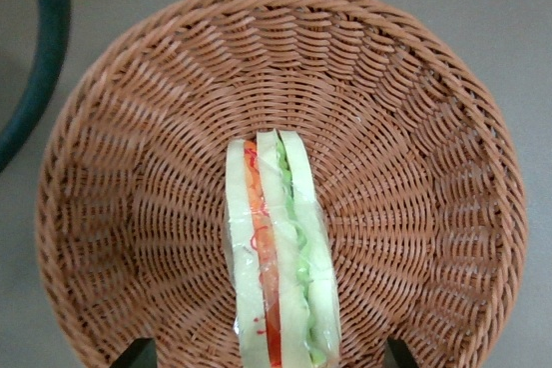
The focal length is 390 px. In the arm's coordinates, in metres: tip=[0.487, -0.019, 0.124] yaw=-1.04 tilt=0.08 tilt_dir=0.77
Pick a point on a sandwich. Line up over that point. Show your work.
Sandwich: at (278, 282)
Spot straight below the gripper: (275, 334)
Offset right in the image ≈ 0.001 m
Offset up in the image ≈ 0.021 m
Image right, in the arm's axes = (cos(yaw), sin(yaw)) = (cos(-1.04), sin(-1.04)) = (0.506, -0.862)
Image up, in the arm's axes = (-sin(yaw), cos(yaw)) = (0.862, 0.506)
Move = offset right × image right + offset up × image up = 0.001 × (0.506, -0.862) + 0.021 × (0.862, 0.506) = (0.019, 0.010) m
Target = tip + move = (0.487, -0.019) + (0.019, 0.010) = (0.506, -0.009) m
Distance to move = √(0.019² + 0.010²) = 0.021 m
Lined up before the move (within 0.02 m)? 0.021 ≥ 0.02, so no
